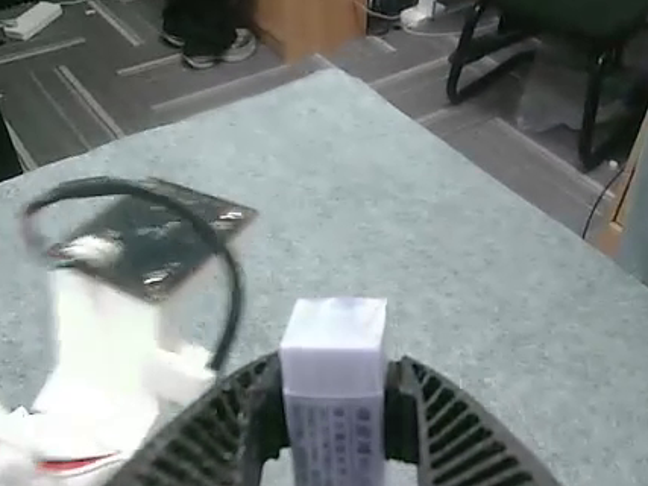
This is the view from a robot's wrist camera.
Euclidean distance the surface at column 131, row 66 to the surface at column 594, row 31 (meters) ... 1.17
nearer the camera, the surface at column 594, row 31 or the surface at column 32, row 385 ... surface at column 32, row 385
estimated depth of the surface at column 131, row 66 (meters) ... 1.89
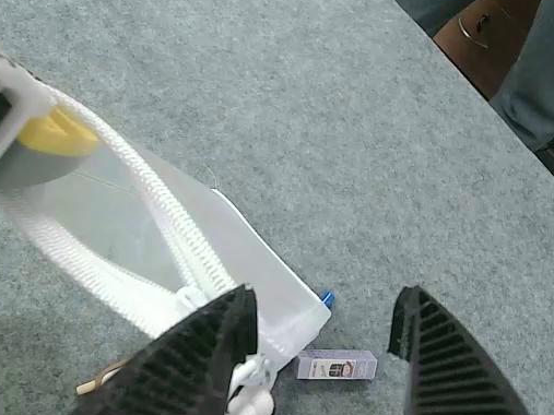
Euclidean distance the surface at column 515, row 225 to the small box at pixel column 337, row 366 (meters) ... 0.23
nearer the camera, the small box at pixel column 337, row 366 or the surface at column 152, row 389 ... surface at column 152, row 389
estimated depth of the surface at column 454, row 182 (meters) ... 0.46
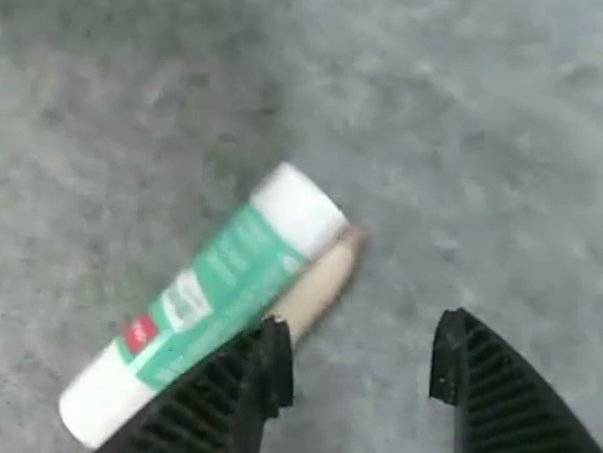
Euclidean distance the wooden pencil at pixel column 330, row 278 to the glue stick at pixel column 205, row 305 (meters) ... 0.03
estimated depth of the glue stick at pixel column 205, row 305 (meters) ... 0.14
